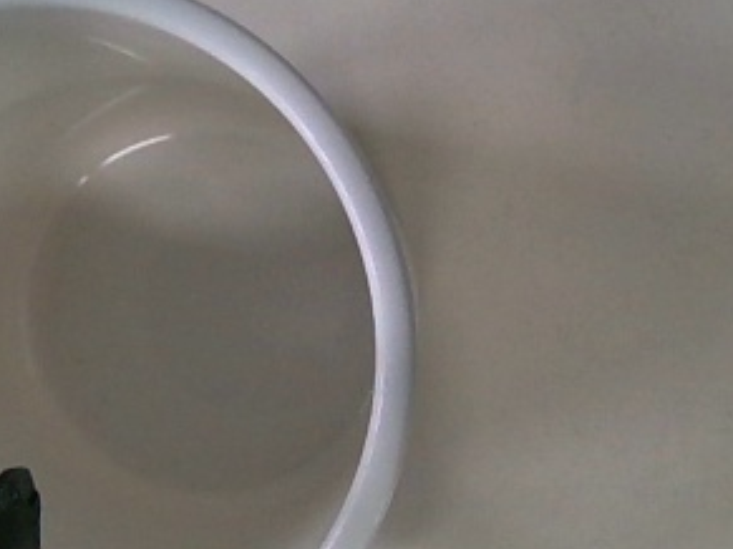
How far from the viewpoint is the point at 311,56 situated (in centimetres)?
20.8

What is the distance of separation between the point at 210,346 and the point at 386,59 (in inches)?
2.74

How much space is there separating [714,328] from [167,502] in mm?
116

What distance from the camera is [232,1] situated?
0.688 ft

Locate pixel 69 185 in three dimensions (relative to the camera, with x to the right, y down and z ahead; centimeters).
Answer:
(-6.2, -1.9, 21.1)

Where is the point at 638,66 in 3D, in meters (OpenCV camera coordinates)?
(0.055, -0.042, 0.201)

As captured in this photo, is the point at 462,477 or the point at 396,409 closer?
the point at 396,409

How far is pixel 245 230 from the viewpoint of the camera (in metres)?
0.209

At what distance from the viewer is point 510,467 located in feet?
0.667

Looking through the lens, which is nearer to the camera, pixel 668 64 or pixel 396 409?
pixel 396 409

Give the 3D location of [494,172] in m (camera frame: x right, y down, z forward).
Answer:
(0.026, -0.021, 0.204)

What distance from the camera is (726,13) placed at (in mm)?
200

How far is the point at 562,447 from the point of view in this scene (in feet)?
0.663

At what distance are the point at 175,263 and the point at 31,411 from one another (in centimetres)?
4.2

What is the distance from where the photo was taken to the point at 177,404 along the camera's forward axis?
0.209m

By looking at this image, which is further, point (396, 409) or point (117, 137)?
point (117, 137)

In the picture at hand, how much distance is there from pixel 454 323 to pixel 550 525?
0.045 meters

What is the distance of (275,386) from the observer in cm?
20.7

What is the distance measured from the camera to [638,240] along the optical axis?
0.201m

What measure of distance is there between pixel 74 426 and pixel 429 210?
0.086m
